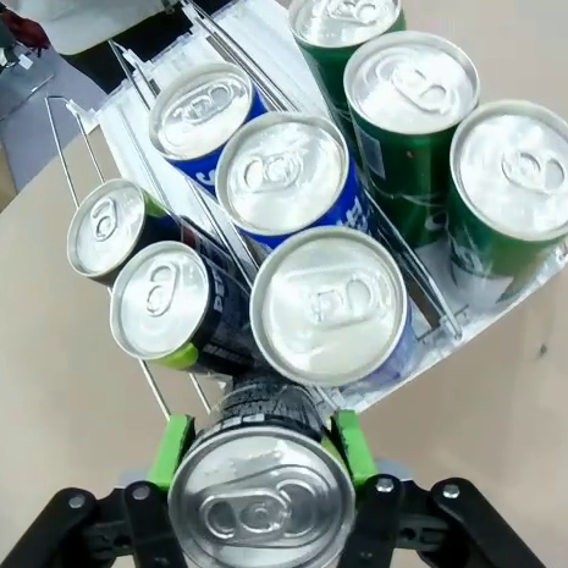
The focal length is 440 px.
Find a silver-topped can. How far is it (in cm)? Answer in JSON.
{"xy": [331, 305], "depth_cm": 13.9}
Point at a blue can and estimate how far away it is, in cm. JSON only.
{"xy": [196, 115], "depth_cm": 17.9}
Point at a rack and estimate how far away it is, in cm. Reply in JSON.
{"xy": [247, 36], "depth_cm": 35.4}
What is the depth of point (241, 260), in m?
0.304
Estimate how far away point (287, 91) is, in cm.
32.6
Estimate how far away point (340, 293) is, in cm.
13.9
